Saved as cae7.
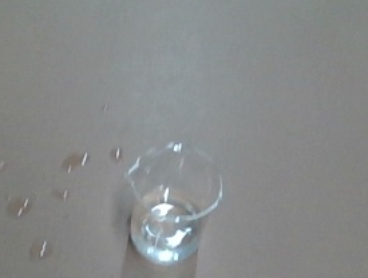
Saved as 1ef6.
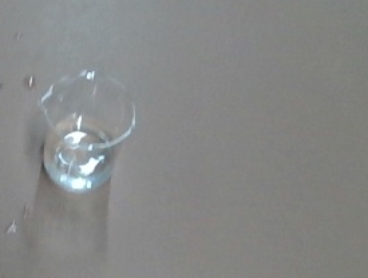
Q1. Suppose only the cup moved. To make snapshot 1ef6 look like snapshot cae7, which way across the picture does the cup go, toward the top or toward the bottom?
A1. toward the bottom

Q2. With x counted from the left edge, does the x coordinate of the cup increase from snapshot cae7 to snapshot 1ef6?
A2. no

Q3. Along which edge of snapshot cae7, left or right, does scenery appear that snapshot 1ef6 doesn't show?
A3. left

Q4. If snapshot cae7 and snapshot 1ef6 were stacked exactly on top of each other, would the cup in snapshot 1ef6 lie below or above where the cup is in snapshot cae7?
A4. above

